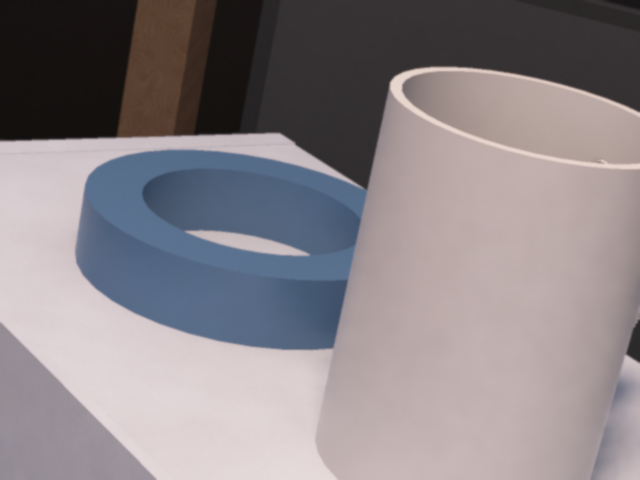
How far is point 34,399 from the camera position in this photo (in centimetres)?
47.9

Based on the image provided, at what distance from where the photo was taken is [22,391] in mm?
485

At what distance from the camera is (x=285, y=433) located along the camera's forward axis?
463mm

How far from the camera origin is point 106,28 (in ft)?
11.259

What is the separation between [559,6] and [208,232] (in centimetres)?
28.8

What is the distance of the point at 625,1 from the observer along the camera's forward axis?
3323mm

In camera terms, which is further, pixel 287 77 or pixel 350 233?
pixel 287 77

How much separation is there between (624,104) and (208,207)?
29.7 cm

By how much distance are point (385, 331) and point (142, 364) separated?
0.094 m

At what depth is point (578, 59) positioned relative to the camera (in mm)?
813

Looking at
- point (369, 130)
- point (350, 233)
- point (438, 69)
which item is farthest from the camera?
point (369, 130)

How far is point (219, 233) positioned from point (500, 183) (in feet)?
0.704

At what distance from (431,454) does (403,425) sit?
10mm

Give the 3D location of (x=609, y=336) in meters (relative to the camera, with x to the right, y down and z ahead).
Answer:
(0.074, 0.025, 0.422)

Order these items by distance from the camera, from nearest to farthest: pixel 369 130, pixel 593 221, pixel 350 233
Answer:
pixel 593 221
pixel 350 233
pixel 369 130

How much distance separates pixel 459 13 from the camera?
82.3cm

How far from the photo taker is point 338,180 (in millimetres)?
601

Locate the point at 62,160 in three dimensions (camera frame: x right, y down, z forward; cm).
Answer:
(-9.9, -3.1, 63.6)

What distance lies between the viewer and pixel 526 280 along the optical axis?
40.4cm

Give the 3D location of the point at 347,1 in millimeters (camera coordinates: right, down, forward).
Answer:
(14, -121, 837)

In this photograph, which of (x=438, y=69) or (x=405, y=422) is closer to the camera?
(x=405, y=422)

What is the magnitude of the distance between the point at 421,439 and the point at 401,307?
35 mm

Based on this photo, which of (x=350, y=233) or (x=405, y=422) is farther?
(x=350, y=233)
